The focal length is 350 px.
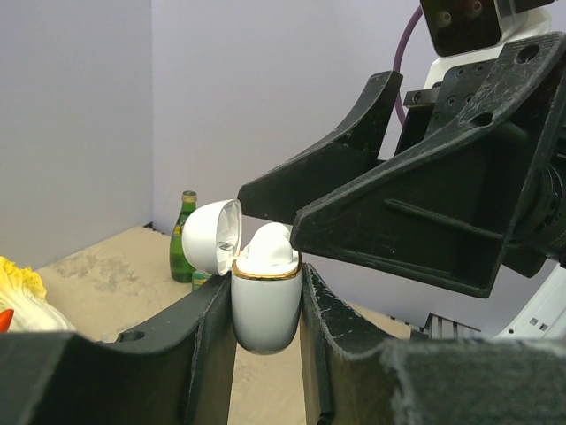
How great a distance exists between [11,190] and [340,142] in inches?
25.40

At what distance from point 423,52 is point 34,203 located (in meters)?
0.74

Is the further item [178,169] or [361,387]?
[178,169]

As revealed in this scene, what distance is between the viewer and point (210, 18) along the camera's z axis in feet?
2.31

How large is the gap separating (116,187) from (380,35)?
0.64m

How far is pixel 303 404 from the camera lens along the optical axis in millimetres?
487

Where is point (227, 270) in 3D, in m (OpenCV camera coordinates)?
(-0.020, 0.018, 0.116)

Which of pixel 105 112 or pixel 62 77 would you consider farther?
pixel 105 112

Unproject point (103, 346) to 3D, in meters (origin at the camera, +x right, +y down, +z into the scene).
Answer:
(-0.021, 0.015, 0.039)

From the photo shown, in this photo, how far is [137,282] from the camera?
676mm

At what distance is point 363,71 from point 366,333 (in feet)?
2.05

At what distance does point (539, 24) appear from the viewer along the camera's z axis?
0.17 m

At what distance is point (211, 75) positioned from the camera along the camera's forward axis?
0.74m

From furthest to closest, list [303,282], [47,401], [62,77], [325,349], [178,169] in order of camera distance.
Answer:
[178,169] > [62,77] > [303,282] > [325,349] > [47,401]

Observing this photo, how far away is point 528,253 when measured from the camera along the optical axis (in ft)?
0.65

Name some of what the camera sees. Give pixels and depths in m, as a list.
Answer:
- charging case (266, 310): 0.102 m

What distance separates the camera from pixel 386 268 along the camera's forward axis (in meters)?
0.12

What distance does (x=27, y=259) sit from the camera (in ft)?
2.12
